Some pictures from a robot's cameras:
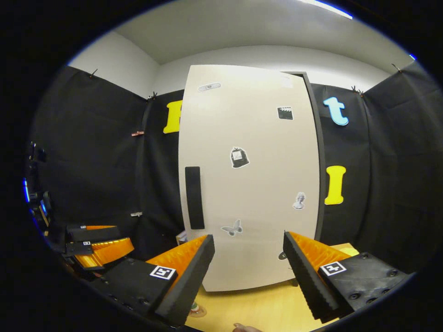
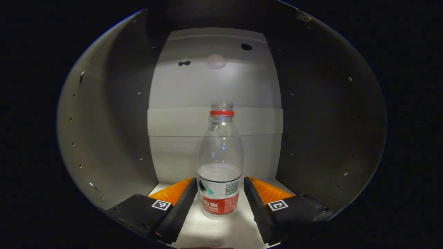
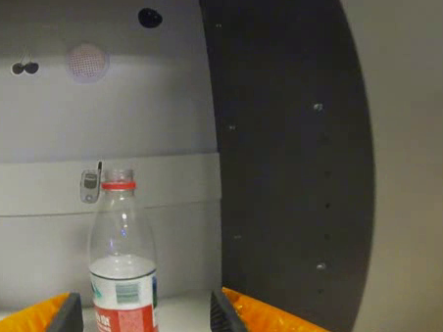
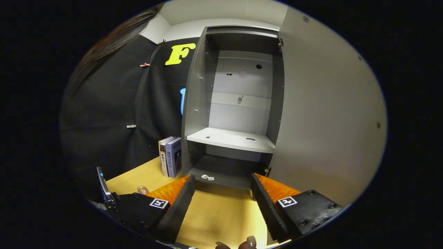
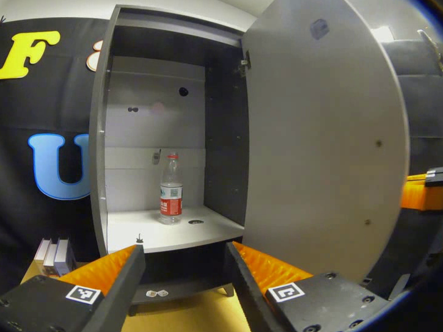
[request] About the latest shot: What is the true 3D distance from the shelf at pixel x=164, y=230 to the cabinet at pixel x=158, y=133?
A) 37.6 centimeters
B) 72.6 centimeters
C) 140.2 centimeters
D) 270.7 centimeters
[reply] A
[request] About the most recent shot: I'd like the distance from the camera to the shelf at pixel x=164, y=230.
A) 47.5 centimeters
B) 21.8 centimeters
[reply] A
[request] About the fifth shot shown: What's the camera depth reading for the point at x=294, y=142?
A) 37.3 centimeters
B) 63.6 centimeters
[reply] A
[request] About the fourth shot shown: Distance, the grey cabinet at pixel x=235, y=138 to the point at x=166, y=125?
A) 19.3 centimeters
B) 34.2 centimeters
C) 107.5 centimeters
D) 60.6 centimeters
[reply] D
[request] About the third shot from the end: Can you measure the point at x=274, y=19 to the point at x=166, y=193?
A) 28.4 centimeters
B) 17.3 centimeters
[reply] A
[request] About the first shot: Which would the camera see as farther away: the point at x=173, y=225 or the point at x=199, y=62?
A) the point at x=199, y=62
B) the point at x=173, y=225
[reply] A
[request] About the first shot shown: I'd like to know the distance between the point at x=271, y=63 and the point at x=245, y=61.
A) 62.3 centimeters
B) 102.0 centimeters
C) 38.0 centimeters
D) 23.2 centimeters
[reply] D
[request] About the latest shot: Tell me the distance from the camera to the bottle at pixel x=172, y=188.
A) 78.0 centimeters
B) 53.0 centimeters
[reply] B
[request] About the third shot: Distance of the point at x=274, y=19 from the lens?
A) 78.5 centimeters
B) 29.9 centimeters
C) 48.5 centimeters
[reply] B
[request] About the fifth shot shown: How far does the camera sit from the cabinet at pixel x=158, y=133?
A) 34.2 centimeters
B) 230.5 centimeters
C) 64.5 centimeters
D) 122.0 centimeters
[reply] C
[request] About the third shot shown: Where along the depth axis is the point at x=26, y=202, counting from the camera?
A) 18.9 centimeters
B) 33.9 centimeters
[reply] B
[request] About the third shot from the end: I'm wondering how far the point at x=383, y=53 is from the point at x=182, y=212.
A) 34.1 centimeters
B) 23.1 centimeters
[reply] A
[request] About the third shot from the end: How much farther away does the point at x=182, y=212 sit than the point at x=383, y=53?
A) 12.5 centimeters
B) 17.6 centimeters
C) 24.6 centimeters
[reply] C
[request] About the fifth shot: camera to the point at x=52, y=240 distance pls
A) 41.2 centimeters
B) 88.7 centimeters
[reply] A
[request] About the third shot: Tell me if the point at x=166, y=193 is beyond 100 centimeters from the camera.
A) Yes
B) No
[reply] B
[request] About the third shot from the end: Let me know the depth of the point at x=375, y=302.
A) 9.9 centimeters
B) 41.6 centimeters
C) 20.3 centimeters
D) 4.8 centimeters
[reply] C
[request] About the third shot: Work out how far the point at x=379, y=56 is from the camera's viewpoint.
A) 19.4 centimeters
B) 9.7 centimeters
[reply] A
